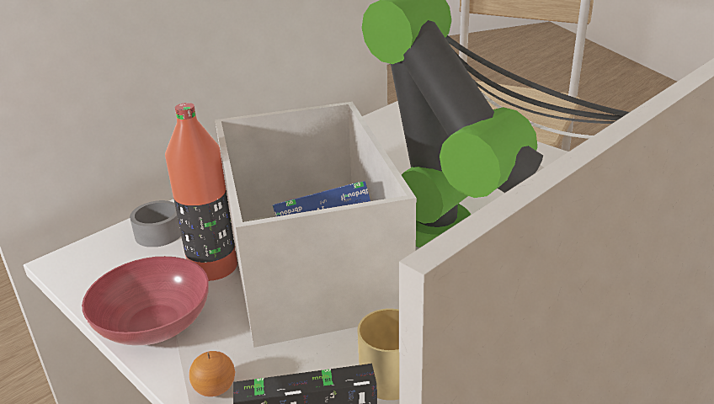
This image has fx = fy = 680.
Operator: 60 cm: is the bottle near (200, 195) farther than that from the camera?
Robot: Yes
Operator: How far from the camera would you say the bowl near (146, 300) is (cm)? Just the number.
Robot: 114.0
Operator: How much farther off is the spot at pixel (89, 34) than the spot at pixel (567, 208) (cm)? Just the number.
Robot: 75.5
Operator: what is distance of the box near (325, 199) to the camera
(Unit: cm) Just the number.
Robot: 109.0
Operator: Please tell me whether the spot at pixel (242, 105) or the spot at pixel (322, 148) is farther from the camera.
Robot: spot at pixel (242, 105)
Operator: What's the z-distance of the spot at pixel (182, 157) from the camera (cm)? Just the number.
Robot: 107.2
Operator: Find the distance between the bottle near (200, 195) and the bowl near (146, 300). (Unit: cm) Just the number.
Robot: 20.4
